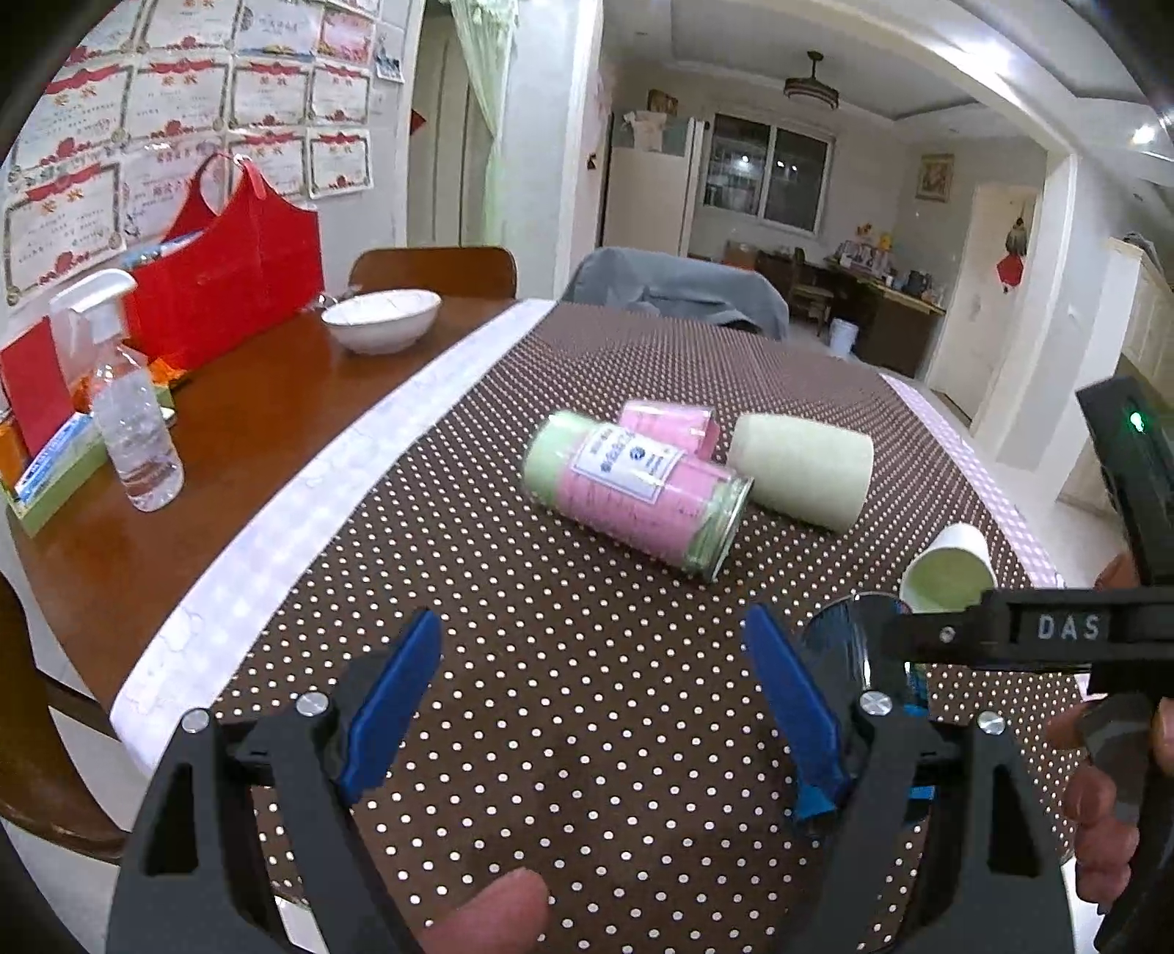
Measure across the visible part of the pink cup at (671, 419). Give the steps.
True span: about 7.5 cm
Edge pixels: (627, 402), (719, 439)
Span in pixels = sqrt((719 - 627)^2 + (439 - 402)^2) = 99 px
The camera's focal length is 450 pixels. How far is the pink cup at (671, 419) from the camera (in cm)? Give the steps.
Distance from the camera = focal length * true span / span in pixels = 450 * 7.5 / 99 = 34.1 cm
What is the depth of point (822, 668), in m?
0.084
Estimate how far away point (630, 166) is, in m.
2.966
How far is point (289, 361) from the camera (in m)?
0.512
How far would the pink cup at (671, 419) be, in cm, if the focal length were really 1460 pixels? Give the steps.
Distance from the camera = focal length * true span / span in pixels = 1460 * 7.5 / 99 = 110.6 cm
